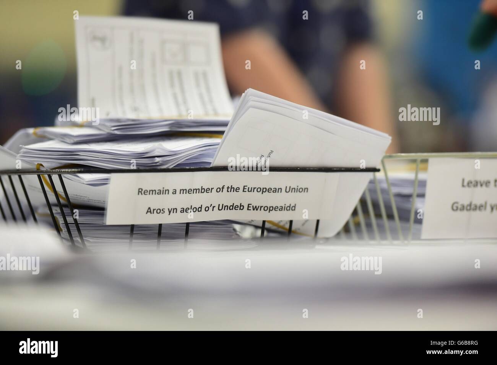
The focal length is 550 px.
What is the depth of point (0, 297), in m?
0.482
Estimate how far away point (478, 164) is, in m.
0.570
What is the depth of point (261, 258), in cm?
50.4
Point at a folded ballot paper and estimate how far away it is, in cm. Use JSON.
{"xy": [303, 149], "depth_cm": 50.7}
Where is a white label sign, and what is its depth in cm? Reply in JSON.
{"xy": [219, 197], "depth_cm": 49.7}
